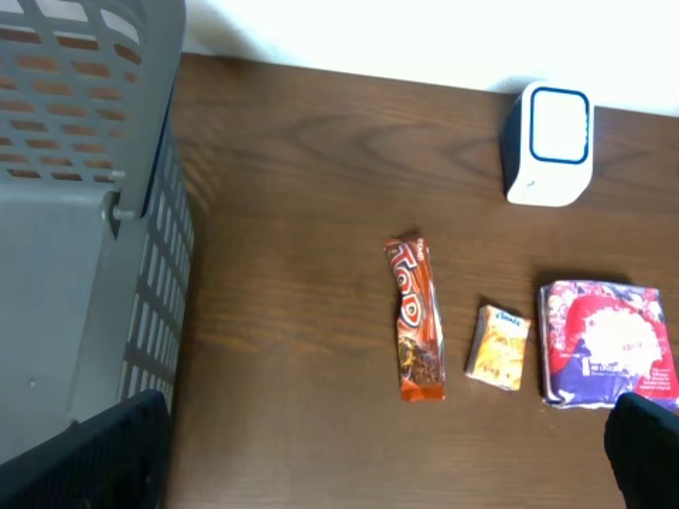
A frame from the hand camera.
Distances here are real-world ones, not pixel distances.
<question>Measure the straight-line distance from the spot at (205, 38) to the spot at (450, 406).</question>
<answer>distance from the spot at (205, 38) to the spot at (450, 406) is roughly 48.7 cm</answer>
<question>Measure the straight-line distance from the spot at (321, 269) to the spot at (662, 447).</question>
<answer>distance from the spot at (321, 269) to the spot at (662, 447) is roughly 42.5 cm</answer>
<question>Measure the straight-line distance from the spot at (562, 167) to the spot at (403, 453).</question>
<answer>distance from the spot at (562, 167) to the spot at (403, 453) is roughly 34.5 cm</answer>
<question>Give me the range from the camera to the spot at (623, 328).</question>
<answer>Judging by eye, the spot at (623, 328) is 42.6 cm from the camera.</answer>
